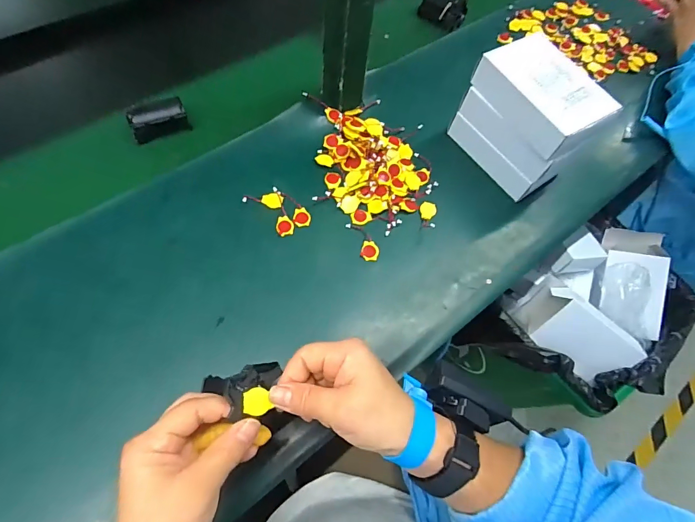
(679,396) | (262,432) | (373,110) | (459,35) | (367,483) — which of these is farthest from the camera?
(679,396)

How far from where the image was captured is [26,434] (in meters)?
0.361

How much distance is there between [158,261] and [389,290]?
25.7 cm

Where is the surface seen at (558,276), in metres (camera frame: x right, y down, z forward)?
(0.340, 0.025, 0.637)

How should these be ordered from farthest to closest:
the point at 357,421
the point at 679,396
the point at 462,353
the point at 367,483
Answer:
the point at 679,396, the point at 462,353, the point at 367,483, the point at 357,421

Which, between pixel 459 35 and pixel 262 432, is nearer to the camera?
pixel 262 432

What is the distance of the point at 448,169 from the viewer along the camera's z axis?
1.738 feet

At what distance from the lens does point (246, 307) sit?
1.428 ft

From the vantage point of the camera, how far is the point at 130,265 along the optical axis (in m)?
0.428

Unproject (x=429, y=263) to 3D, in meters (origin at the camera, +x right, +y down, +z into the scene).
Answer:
(0.096, 0.003, 0.461)

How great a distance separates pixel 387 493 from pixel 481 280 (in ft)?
0.934

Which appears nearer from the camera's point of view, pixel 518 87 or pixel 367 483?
pixel 518 87

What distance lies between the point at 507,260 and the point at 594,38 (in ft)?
1.667

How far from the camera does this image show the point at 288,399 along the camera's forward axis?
0.970 feet

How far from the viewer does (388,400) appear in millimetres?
289

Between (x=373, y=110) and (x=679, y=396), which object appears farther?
(x=679, y=396)

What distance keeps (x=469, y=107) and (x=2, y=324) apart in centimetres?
56.6

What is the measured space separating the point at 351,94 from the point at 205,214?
25.2 cm

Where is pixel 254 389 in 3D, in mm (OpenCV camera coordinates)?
(-71, 98, 302)

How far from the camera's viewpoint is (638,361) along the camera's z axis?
584 mm

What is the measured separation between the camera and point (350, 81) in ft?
1.665

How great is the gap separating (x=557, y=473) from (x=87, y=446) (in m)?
0.407

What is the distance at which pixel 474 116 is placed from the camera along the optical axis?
0.501 meters
